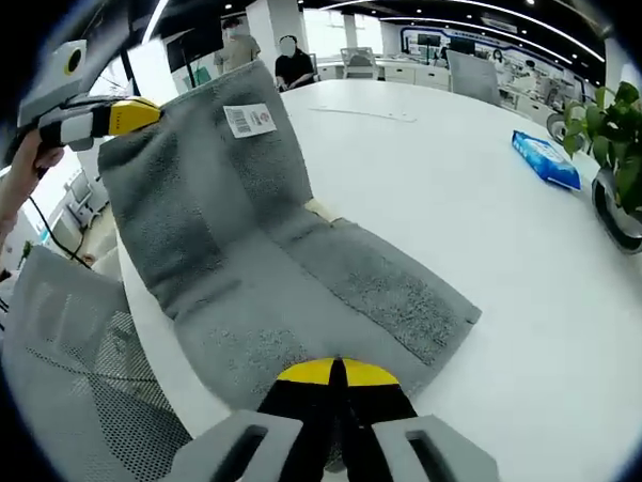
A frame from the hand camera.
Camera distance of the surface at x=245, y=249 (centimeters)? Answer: 18.8 centimeters.
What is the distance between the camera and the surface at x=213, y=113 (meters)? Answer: 0.150 meters.
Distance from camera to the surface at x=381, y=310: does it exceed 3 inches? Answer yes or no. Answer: Yes.
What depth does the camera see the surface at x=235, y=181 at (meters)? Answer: 0.180 meters.
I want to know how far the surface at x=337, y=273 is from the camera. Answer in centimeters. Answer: 16.2 centimeters.
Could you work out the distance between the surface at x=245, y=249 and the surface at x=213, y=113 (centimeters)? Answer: 12.2 centimeters.
